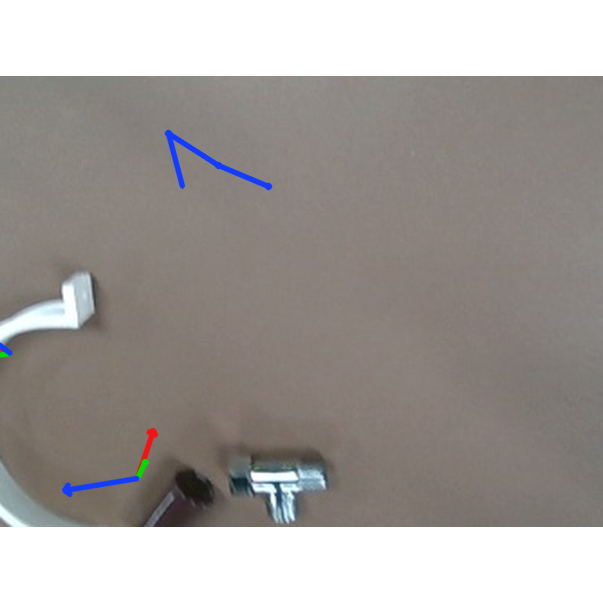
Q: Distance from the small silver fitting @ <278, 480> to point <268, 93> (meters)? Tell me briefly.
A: ~0.221 meters
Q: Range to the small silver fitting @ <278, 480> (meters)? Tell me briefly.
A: About 0.414 meters.
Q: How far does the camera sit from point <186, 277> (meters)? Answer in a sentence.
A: It's about 0.415 meters away.
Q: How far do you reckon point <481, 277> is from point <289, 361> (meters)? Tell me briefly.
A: Roughly 0.121 meters in a straight line.
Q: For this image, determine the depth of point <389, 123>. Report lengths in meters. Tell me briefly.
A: About 0.377 meters.
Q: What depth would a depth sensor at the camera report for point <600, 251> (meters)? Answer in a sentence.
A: The depth is 0.373 meters.
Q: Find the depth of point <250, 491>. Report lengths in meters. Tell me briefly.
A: Depth: 0.419 meters.
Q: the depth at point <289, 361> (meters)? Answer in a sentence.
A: It's about 0.417 meters away.
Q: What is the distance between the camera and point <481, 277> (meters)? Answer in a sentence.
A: The camera is 0.387 meters from point <481, 277>.
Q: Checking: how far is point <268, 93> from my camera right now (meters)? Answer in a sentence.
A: It's 0.384 meters away.
